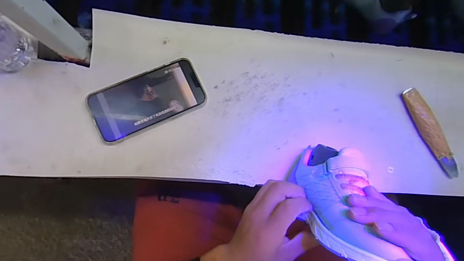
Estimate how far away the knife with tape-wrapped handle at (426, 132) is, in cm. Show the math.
Edges: (407, 89), (455, 177)
Physical size parallel to the image plane ≈ 17.4 cm
Size in the image = √((455 − 407)² + (177 − 89)²) = 100 px
Focal length ≈ 250 px
Depth = focal length × physical size / size in the image = 250 × 17.4 / 100 = 43.5 cm
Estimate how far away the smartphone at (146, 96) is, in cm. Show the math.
Edges: (94, 122), (197, 76)
Physical size parallel to the image plane ≈ 17.0 cm
Size in the image = √((197 − 94)² + (122 − 76)²) = 113 px
Depth = focal length × physical size / size in the image = 250 × 17.0 / 113 = 37.6 cm
